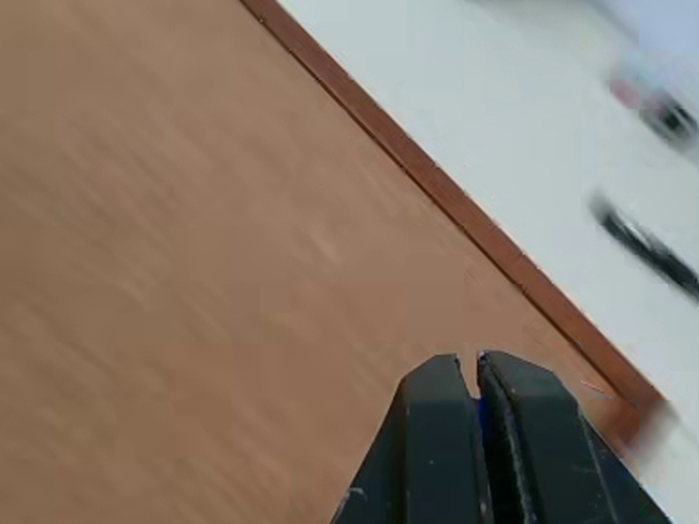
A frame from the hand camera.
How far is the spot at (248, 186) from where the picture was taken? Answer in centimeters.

24.4cm

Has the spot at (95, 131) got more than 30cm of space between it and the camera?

no

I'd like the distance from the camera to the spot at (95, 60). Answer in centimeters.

25.3cm

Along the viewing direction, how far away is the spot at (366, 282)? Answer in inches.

9.4in

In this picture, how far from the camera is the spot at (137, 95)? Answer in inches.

9.8in

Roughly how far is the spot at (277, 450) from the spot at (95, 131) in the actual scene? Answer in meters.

0.117m

